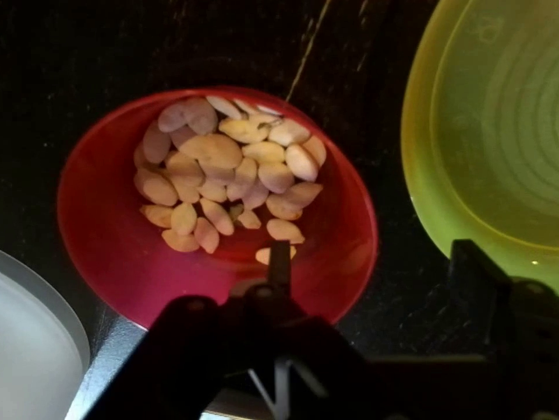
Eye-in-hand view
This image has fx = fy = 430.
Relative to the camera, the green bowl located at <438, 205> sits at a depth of 0.191 m.
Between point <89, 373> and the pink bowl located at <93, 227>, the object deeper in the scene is point <89, 373>.
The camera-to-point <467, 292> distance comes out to 0.146 m.
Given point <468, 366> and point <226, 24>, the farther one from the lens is point <226, 24>.
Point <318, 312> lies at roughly 0.193 m from the camera.
